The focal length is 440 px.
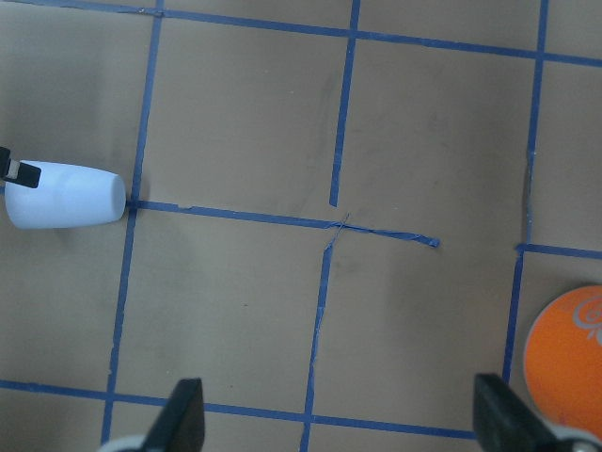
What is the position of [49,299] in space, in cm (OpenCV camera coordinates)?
(-31.2, 8.9, 53.7)

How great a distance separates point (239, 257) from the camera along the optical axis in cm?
53.9

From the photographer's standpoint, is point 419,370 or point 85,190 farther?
point 419,370

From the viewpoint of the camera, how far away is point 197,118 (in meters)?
0.540

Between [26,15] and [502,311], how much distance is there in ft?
2.283

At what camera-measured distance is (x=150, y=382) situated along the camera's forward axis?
537 millimetres

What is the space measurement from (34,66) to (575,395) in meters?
0.715

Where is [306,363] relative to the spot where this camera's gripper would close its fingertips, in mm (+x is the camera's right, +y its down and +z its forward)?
(-7, 110, 378)

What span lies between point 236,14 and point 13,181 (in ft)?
1.045

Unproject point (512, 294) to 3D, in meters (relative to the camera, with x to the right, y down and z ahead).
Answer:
(0.260, 0.083, 0.540)

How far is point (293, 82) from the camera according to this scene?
1.772 ft

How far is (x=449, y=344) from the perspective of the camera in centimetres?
53.9

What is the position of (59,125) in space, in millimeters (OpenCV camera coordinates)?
(-300, -126, 539)

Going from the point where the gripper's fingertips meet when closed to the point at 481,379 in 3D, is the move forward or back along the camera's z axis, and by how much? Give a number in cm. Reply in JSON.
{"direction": "back", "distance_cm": 2.1}

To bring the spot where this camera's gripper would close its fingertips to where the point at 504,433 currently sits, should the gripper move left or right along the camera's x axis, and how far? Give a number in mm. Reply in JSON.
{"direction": "right", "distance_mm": 45}

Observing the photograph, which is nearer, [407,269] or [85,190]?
[85,190]

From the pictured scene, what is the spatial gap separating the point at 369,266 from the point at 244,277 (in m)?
0.155

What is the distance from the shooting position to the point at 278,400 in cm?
53.8

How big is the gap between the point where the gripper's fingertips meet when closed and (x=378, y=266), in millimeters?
388

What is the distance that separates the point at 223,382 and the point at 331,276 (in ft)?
0.613

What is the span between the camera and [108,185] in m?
0.485

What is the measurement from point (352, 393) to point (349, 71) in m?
0.398

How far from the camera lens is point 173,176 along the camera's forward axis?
1.770 feet

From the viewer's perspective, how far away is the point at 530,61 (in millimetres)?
542
